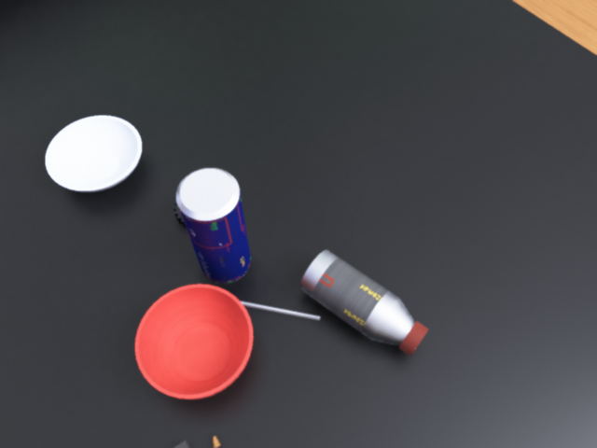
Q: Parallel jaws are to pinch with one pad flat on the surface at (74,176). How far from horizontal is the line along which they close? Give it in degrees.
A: About 54 degrees.
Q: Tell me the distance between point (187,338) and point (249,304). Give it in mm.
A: About 68 millimeters.
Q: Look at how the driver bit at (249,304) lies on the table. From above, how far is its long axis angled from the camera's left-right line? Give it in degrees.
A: About 11 degrees.
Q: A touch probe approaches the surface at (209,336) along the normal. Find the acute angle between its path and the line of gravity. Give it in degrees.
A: About 1 degree.
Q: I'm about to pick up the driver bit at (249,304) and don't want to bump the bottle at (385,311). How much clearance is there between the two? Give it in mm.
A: About 12 millimeters.
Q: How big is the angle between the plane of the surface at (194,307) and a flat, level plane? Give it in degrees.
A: About 56 degrees.
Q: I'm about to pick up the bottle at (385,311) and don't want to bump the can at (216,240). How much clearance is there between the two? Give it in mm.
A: About 61 millimeters.
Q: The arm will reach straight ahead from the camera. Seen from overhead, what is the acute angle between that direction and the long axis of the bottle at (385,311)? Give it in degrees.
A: About 53 degrees.
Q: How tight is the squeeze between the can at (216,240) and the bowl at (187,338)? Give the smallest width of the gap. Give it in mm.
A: About 20 millimeters.
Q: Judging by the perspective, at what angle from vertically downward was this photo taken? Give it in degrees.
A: About 30 degrees.
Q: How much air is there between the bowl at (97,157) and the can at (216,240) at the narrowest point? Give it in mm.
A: About 117 millimeters.
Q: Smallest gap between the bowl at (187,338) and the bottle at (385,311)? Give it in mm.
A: About 60 millimeters.
